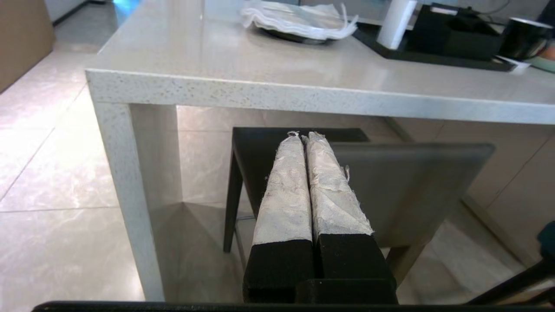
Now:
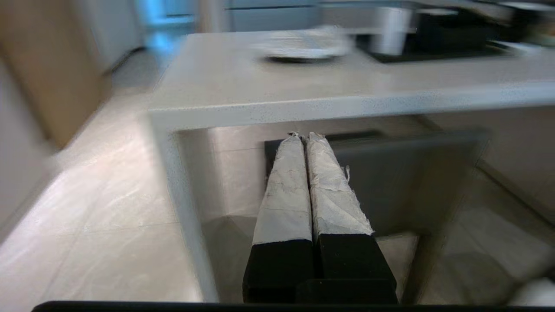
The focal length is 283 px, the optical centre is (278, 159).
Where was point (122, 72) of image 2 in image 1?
[69, 25]
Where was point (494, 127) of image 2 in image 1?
[456, 138]
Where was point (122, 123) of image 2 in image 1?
[65, 84]
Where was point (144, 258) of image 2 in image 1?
[78, 246]
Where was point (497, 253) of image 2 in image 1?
[447, 260]
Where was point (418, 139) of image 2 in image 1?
[424, 150]
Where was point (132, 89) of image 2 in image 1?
[80, 47]
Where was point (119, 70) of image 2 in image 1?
[66, 23]
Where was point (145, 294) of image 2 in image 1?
[74, 289]
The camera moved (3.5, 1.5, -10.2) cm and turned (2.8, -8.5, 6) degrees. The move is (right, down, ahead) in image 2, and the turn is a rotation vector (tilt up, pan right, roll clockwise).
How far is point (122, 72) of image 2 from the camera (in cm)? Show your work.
In image 1: (69, 25)
Lens distortion: small
Corrected for the turn = (69, 25) rotated by (-2.8, 8.5, -6) degrees = (121, 71)
Shift in x = 121 − 122 = -1 px, too small to triangulate
Estimated depth ≈ 329.0 cm
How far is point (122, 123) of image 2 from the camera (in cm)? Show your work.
In image 1: (65, 84)
Lens distortion: small
Corrected for the turn = (65, 84) rotated by (-2.8, 8.5, -6) degrees = (121, 123)
Shift in x = 121 − 122 = -1 px, too small to triangulate
Estimated depth ≈ 228.4 cm
